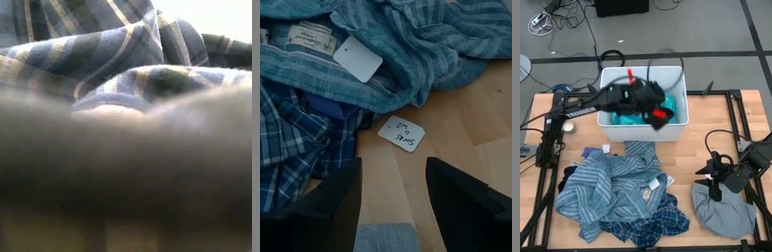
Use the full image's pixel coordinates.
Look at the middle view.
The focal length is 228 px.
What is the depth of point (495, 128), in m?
0.308
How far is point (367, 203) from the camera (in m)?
0.283
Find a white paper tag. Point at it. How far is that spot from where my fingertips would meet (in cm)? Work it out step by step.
Where the fingertips would meet: at (393, 166), depth ≈ 10.9 cm
White paper tag: at (402, 133), depth ≈ 33.1 cm
Ahead = object depth - fingertip depth = 33.1 - 10.9 = 22.2 cm
Right of the fingertips ≈ 3.5 cm
Down from the fingertips ≈ -1.0 cm
Straight-line distance = sqrt(ahead^2 + right^2 + down^2) = sqrt(22.2^2 + 3.5^2 + (-1.0)^2) = 22.5 cm
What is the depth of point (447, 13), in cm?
36.4
